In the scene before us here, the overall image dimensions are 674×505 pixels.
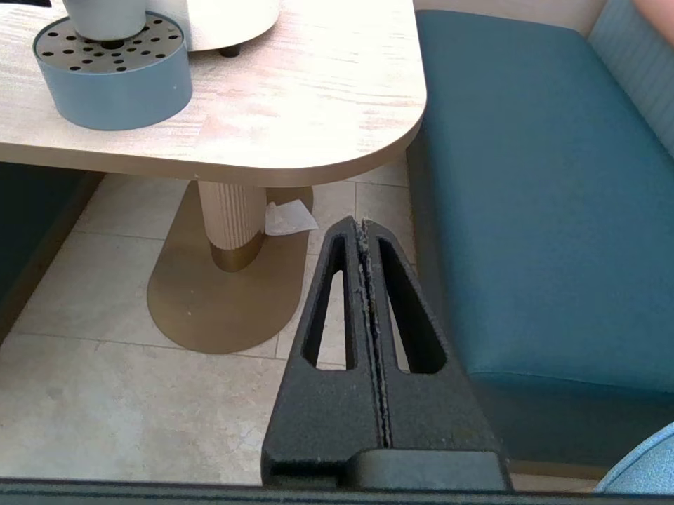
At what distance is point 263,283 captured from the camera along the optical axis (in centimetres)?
114.1

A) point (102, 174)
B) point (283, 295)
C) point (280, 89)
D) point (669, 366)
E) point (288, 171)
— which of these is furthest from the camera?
point (102, 174)

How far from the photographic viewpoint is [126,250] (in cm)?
116.6

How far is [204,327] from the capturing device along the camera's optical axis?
1.045m

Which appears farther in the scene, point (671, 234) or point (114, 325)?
point (114, 325)

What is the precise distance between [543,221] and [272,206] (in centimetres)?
71.5

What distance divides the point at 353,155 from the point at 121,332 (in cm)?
86.1

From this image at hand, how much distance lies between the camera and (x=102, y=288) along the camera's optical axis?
3.560 feet

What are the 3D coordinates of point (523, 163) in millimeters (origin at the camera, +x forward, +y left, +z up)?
(866, -347, 167)

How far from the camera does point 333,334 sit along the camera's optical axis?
1.118 meters

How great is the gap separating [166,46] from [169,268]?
0.853 metres

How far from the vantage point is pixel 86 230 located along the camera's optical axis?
1194 millimetres

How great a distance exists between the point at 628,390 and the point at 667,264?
0.239 m

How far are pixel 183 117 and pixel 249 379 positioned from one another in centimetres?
71.1

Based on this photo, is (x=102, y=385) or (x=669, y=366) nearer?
(x=669, y=366)

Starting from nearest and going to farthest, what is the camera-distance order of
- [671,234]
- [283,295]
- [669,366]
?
1. [669,366]
2. [671,234]
3. [283,295]

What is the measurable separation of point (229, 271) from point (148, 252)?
226 mm

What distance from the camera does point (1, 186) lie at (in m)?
0.865

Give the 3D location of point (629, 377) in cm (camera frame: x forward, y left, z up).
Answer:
(61.1, -38.4, -16.5)

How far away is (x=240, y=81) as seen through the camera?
1.416 ft

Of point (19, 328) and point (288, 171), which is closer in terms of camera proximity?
point (288, 171)

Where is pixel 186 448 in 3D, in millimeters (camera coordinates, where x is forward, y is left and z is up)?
(874, 297, -384)

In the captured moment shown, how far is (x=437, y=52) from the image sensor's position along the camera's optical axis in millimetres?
1143
